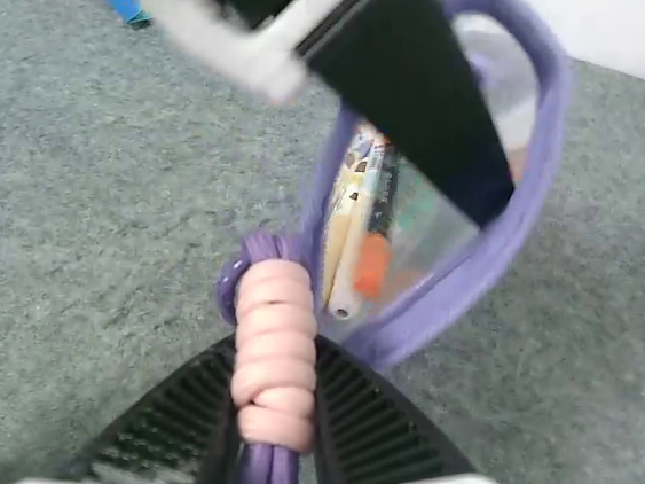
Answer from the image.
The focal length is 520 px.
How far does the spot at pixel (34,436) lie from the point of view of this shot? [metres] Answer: About 0.243m from the camera.
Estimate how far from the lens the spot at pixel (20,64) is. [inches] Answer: About 17.9in from the camera.
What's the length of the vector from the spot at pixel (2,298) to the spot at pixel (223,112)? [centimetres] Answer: About 20.1cm apart.
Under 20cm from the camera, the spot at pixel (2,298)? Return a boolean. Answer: false
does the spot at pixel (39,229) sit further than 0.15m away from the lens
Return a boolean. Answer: true
